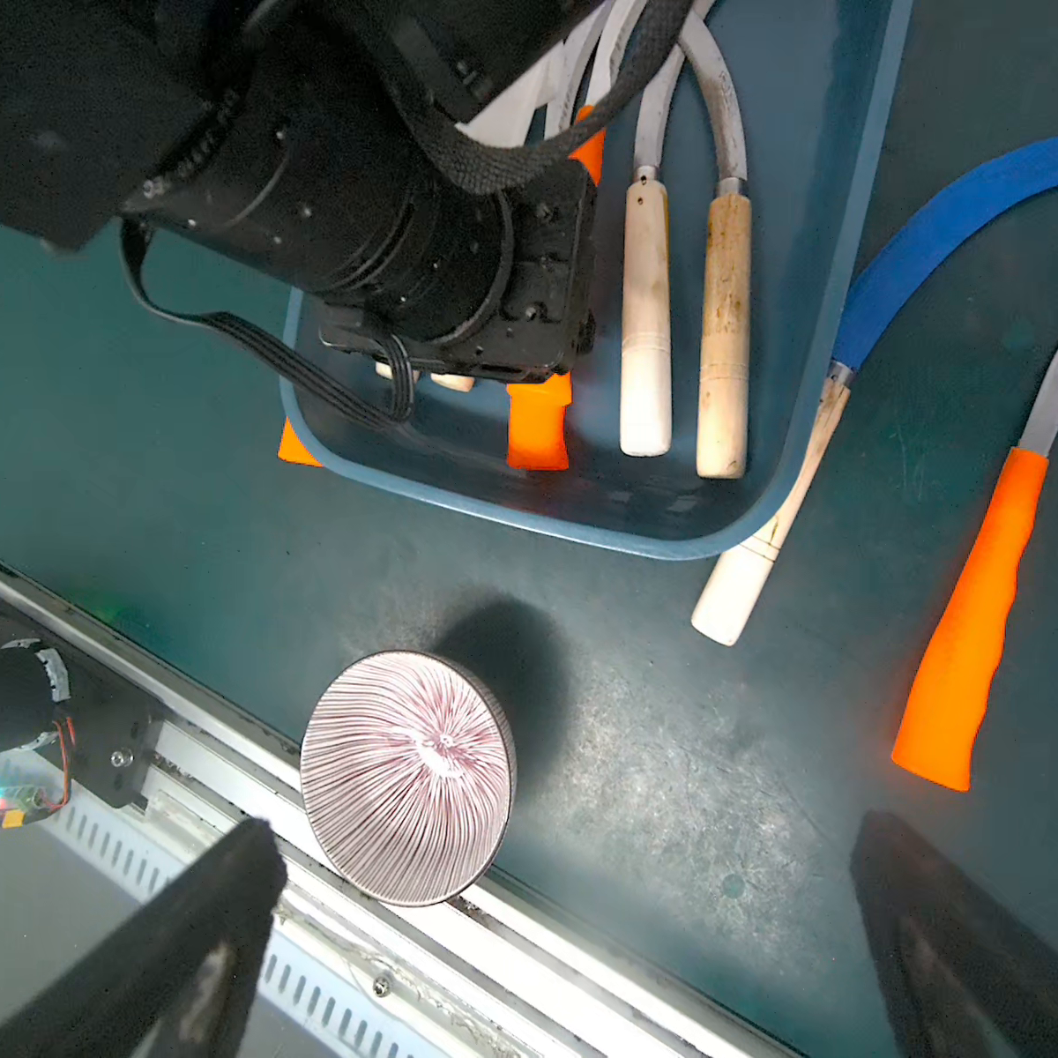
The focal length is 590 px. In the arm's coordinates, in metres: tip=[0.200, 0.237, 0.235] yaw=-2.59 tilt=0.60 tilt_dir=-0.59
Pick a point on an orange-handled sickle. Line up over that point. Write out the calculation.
Orange-handled sickle: pixel (966, 648)
Going straight down, the gripper lands at: (666, 657)
Error right in the image ≈ 0.134 m
Error up in the image ≈ 0.012 m
Image right, in the arm's axes = (cos(yaw), sin(yaw)) = (cos(-2.59), sin(-2.59)) = (-0.852, -0.524)
Image up, in the arm's axes = (-sin(yaw), cos(yaw)) = (0.524, -0.852)
Move = error right · image right + error up · image up = 0.134 · (-0.852, -0.524) + 0.012 · (0.524, -0.852) = (-0.108, -0.080) m
New position = tip + move = (0.200, 0.237) + (-0.108, -0.080) = (0.092, 0.157) m
Length of the move = √((-0.108)² + (-0.080)²) = 0.134 m
Lined up to begin with (within 0.02 m)? 0.134 ≥ 0.02, so no
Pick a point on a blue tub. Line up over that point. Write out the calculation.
Blue tub: pixel (814, 56)
Going straight down, the gripper lands at: (666, 657)
Error right in the image ≈ 0.076 m
Error up in the image ≈ 0.287 m
Image right, in the arm's axes = (cos(yaw), sin(yaw)) = (cos(-2.59), sin(-2.59)) = (-0.852, -0.524)
Image up, in the arm's axes = (-sin(yaw), cos(yaw)) = (0.524, -0.852)
Move = error right · image right + error up · image up = 0.076 · (-0.852, -0.524) + 0.287 · (0.524, -0.852) = (0.086, -0.284) m
New position = tip + move = (0.200, 0.237) + (0.086, -0.284) = (0.286, -0.047) m
Length of the move = √(0.086² + (-0.284)²) = 0.297 m
Lined up to begin with (within 0.02 m)? 0.297 ≥ 0.02, so no
